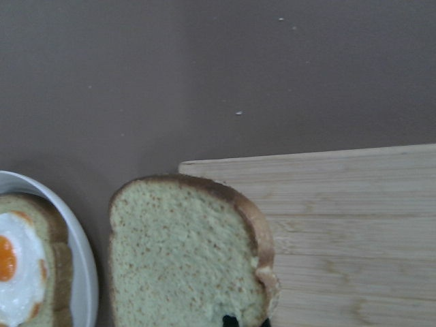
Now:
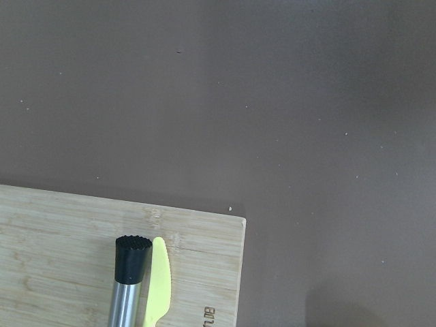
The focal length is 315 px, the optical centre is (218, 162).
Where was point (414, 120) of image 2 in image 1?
out of view
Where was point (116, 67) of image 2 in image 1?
out of view
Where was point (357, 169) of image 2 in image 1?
out of view
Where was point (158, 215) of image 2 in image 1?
out of view
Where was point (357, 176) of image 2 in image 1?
out of view
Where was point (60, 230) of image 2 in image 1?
[419, 209]
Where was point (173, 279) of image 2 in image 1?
out of view
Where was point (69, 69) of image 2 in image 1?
out of view
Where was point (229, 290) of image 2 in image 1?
out of view
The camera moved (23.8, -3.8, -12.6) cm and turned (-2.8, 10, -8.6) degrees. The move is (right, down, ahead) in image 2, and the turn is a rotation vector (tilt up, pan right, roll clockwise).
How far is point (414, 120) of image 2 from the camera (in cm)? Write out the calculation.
Same point in image 1: out of view, so can't triangulate
Estimated depth ≈ 27.2 cm
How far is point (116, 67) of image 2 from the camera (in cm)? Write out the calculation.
Same point in image 1: out of view, so can't triangulate
Estimated depth ≈ 32.1 cm
